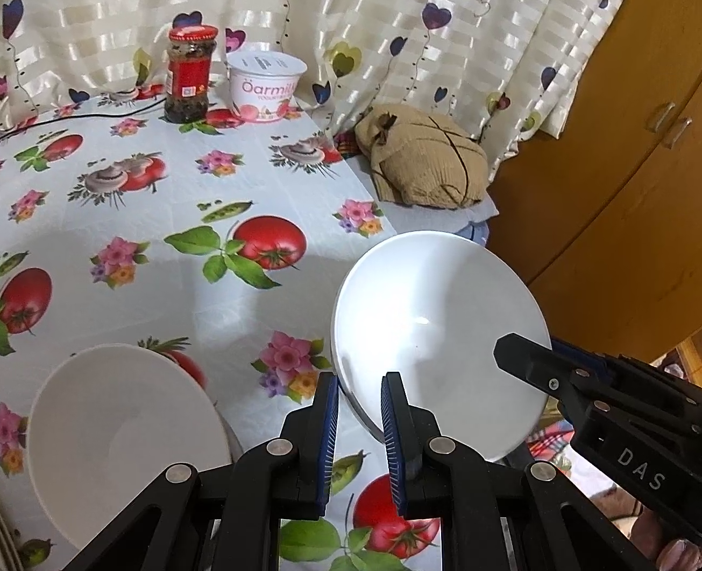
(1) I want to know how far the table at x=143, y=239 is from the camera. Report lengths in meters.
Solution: 0.26
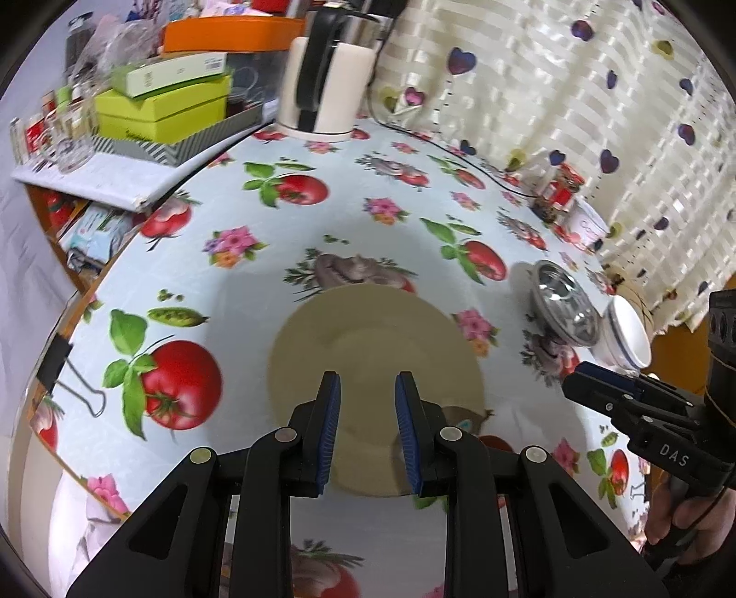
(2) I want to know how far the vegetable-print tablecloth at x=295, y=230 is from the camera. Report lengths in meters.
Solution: 0.27
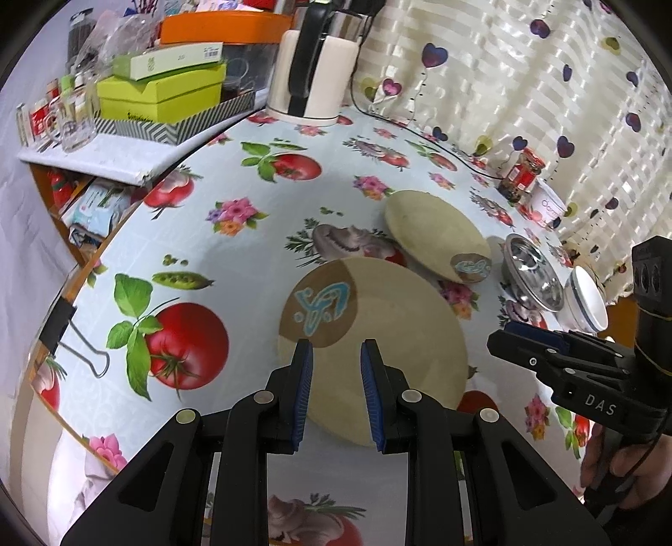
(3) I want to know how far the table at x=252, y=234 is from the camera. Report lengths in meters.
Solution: 0.23
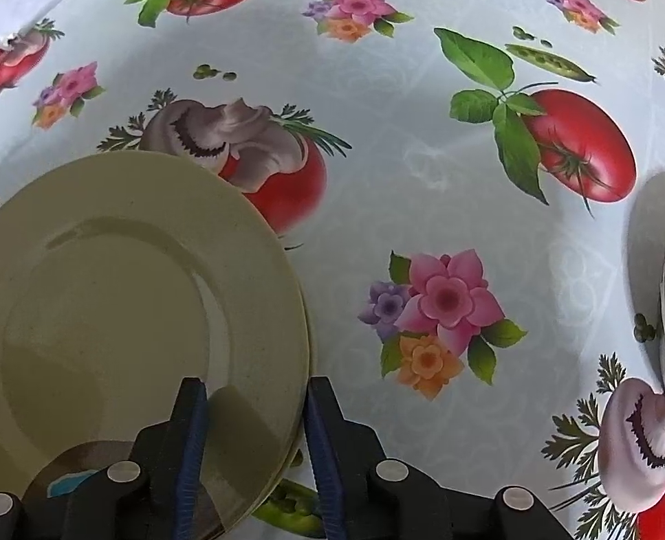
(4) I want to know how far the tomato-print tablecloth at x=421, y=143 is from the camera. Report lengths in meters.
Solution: 0.18
